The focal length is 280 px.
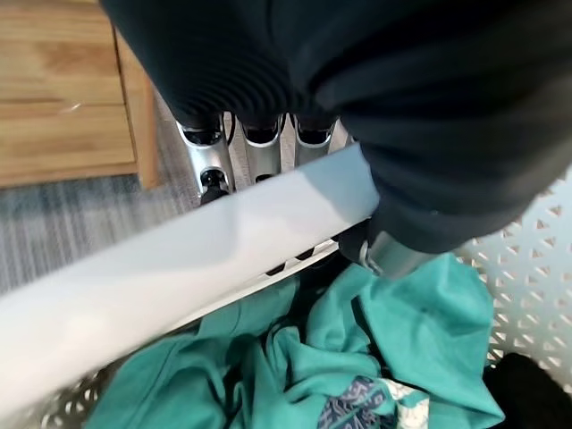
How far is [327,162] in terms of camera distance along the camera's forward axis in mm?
94

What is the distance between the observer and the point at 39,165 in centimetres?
52.1

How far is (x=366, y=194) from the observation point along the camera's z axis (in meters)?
0.097

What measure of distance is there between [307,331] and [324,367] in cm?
2.1

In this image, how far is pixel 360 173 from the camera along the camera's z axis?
0.315ft

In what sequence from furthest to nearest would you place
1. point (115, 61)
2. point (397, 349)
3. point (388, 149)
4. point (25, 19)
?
point (115, 61) → point (25, 19) → point (397, 349) → point (388, 149)

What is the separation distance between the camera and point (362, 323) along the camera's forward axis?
17.1cm

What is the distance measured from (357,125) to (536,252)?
184mm

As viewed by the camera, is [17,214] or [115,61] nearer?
[115,61]

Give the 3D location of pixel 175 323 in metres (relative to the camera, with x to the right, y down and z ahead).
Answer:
(-0.037, 0.030, 0.091)

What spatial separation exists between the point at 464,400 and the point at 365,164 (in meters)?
0.161

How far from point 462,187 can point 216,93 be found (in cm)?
6.6

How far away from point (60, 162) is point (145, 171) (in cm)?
14.7

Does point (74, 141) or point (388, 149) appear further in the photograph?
point (74, 141)

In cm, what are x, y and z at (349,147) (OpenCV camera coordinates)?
(2.0, -3.0, 9.7)

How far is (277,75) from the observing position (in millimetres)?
69

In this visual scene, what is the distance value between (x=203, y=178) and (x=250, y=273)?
0.202 feet

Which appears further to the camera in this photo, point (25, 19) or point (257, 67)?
point (25, 19)

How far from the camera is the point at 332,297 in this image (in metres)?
0.160

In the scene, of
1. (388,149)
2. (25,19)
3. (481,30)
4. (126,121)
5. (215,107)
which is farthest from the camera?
(126,121)

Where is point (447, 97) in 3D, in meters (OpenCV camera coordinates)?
(0.026, -0.023, 0.048)

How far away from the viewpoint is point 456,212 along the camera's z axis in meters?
0.068

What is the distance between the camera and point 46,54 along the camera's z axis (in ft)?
1.123
